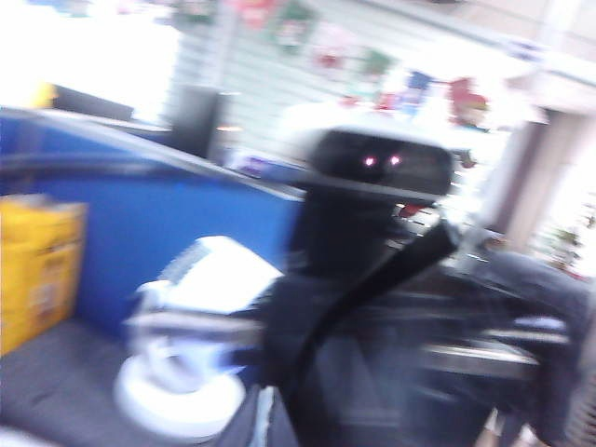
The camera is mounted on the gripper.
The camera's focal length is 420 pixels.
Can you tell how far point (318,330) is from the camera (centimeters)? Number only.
16

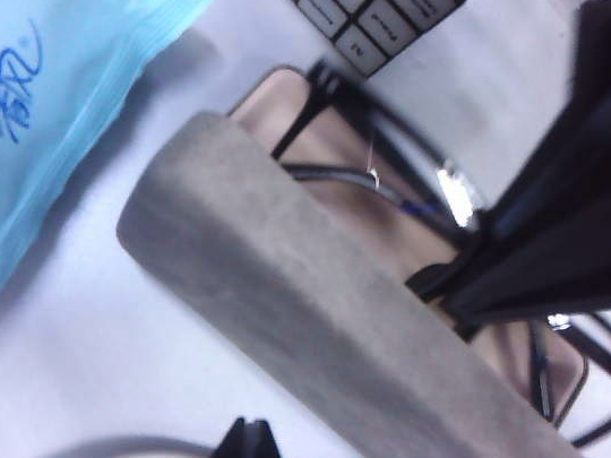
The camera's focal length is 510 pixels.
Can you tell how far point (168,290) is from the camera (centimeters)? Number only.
16

